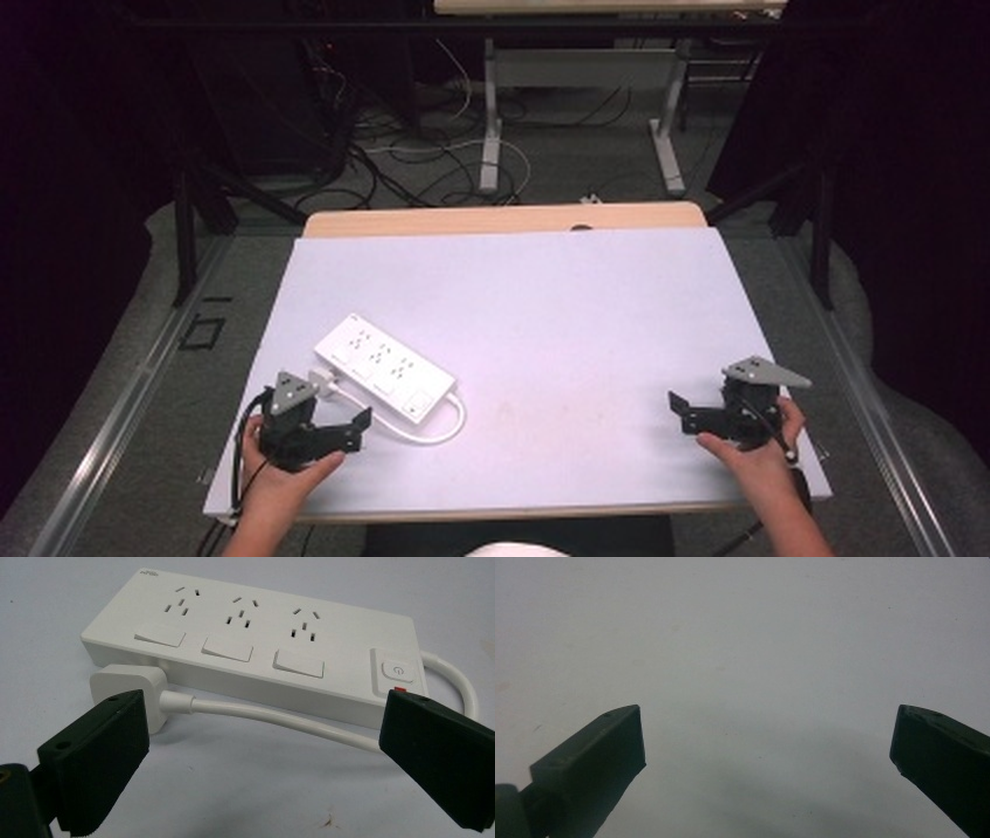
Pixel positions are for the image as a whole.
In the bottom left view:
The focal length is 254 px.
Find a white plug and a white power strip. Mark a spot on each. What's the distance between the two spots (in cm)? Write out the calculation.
White plug: pixel (114, 682), depth ≈ 12.9 cm
White power strip: pixel (257, 645), depth ≈ 16.0 cm
Gap across the image ≈ 7.8 cm
Depth gap = 16.0 - 12.9 = 3.1 cm
Distance = √(gap across the image² + depth gap²) = √(7.8² + 3.1²) = 8.4 cm
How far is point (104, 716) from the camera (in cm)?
7.3
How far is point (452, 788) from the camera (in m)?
0.072
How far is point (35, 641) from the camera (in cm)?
18.9
